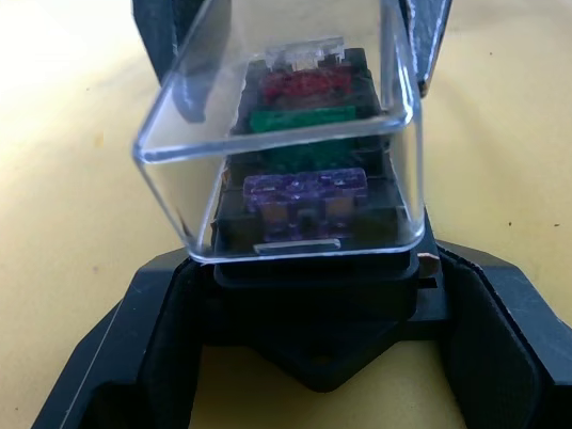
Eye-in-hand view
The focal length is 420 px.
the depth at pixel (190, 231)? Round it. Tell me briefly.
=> Approximately 0.07 m.
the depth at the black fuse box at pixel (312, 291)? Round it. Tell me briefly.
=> Approximately 0.07 m.
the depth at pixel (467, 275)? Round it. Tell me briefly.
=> Approximately 0.08 m.
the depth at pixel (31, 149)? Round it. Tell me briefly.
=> Approximately 0.18 m.
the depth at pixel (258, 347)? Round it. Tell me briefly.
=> Approximately 0.08 m.
